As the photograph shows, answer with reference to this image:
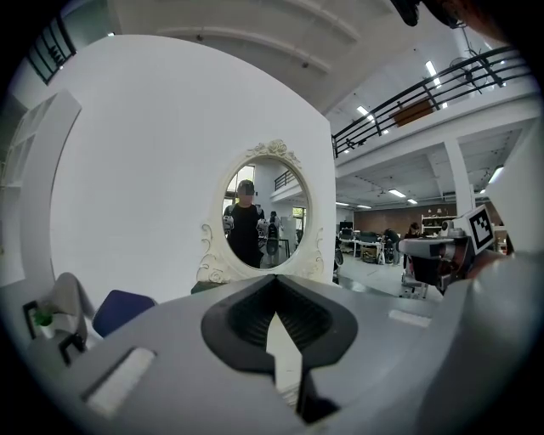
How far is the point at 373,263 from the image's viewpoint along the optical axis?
3890 mm

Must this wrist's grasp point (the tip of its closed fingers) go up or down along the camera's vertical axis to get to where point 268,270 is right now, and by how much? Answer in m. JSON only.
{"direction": "down", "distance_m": 0.201}

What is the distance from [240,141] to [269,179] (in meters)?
0.232

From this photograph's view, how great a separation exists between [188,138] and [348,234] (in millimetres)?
5751

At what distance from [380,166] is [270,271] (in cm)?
281.8

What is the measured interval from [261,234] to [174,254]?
387 mm

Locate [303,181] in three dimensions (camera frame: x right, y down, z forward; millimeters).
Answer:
(155, -189, 660)

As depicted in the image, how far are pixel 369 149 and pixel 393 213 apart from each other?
12.381ft

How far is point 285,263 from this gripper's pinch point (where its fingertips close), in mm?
538

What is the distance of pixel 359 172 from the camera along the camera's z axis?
95.07 inches

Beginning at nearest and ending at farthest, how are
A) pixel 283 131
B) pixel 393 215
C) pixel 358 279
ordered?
pixel 283 131
pixel 358 279
pixel 393 215

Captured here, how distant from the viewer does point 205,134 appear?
0.492 metres

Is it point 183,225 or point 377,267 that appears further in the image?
point 377,267

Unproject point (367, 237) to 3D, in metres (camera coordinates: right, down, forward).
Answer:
(3.830, 0.844, 4.543)

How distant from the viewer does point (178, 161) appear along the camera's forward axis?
45.4 cm

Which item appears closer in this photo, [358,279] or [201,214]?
[201,214]

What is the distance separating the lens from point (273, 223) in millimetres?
615

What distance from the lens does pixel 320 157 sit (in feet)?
2.444

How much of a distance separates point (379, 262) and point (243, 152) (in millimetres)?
5676

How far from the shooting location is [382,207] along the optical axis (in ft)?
14.535

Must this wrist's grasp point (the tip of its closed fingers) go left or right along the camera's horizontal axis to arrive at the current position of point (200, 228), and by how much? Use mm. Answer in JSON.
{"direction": "left", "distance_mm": 306}

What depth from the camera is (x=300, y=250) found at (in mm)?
646

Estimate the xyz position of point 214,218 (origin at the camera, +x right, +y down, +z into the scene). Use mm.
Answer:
(-242, 8, 497)

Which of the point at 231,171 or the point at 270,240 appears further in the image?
the point at 270,240

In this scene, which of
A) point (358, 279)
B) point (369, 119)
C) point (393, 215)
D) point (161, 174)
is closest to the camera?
point (161, 174)

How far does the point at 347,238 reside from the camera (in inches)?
193.30

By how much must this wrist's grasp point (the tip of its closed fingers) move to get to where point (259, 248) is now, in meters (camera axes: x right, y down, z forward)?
(-0.073, 0.093, 0.469)
